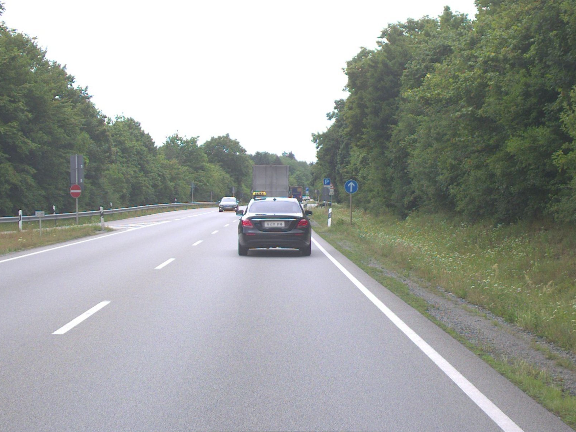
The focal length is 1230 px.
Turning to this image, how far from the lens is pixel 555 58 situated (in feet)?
96.5

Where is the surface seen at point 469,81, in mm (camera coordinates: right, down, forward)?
(4963, -3645, 33758)

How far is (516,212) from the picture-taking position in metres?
34.9

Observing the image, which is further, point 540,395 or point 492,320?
point 492,320

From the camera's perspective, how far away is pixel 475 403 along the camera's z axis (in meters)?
9.24

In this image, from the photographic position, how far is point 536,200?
33.4 meters

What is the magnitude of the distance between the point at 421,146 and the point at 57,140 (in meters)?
30.3

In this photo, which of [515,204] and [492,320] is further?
[515,204]

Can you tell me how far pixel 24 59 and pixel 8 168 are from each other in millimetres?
7253

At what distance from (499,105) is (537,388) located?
74.2ft

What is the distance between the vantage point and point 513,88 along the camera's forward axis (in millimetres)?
30655

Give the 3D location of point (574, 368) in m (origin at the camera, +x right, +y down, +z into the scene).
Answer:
(2.62, 1.39, 11.31)

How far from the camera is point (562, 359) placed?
465 inches

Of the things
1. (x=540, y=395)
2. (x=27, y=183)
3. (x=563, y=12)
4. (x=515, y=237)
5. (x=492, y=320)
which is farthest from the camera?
(x=27, y=183)

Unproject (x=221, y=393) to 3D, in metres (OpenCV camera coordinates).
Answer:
(-0.52, 1.37, 9.57)

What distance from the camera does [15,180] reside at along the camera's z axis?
2808 inches

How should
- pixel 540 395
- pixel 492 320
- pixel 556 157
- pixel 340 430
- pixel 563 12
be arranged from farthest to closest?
pixel 556 157 → pixel 563 12 → pixel 492 320 → pixel 540 395 → pixel 340 430

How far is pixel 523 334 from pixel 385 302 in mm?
3737

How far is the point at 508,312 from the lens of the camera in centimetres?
1628

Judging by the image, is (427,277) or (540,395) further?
(427,277)

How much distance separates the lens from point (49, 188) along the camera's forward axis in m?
77.5

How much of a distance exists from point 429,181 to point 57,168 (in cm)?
3361

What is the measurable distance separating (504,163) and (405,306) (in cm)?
1468
